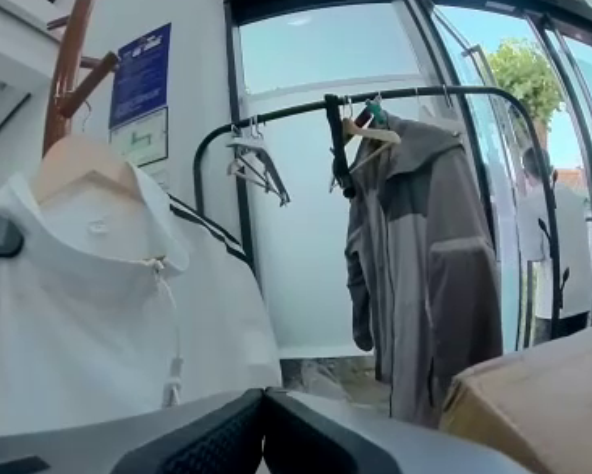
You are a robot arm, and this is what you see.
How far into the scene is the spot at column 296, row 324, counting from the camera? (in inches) Around 39.5 in.
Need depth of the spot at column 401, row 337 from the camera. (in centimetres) 55.9 cm.
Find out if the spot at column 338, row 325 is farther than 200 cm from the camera No
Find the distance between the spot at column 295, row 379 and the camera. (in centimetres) That's 123.2 cm.
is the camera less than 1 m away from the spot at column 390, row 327 Yes
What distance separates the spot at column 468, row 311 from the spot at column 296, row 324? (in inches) Around 29.5 in.
